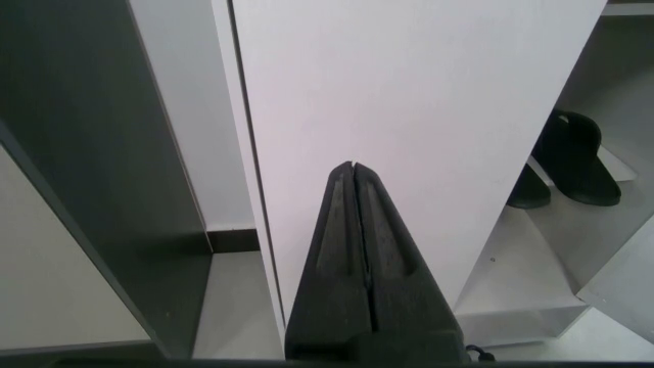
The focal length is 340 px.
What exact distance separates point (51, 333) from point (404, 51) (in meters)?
0.53

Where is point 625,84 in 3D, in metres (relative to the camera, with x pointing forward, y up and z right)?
(0.429, 0.135, 0.389)

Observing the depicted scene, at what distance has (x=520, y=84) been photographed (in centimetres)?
24.2

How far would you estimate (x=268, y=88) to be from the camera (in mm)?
229

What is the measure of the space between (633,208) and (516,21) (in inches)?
14.41

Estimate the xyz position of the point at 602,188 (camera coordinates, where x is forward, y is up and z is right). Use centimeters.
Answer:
(38.1, -0.1, 31.9)

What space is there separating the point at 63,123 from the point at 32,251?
132 mm

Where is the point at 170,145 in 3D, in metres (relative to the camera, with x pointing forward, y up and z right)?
(0.517, 0.066, -0.244)

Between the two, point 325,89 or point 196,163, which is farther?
point 196,163

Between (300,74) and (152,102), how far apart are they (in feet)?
1.08

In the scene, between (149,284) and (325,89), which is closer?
(325,89)

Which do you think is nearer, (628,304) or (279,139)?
(279,139)

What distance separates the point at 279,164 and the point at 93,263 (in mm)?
234

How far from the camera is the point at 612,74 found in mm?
447

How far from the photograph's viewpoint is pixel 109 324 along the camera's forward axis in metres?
0.42

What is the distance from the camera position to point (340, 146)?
0.26 m

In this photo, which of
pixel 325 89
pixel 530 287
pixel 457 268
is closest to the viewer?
pixel 325 89

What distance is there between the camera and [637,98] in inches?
16.33

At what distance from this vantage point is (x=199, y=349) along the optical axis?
57.6 centimetres

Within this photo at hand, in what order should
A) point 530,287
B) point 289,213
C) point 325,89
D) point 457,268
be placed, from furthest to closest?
1. point 530,287
2. point 457,268
3. point 289,213
4. point 325,89

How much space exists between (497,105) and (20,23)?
0.37 m

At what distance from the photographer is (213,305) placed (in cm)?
63.6

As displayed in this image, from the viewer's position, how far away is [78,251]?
0.33m
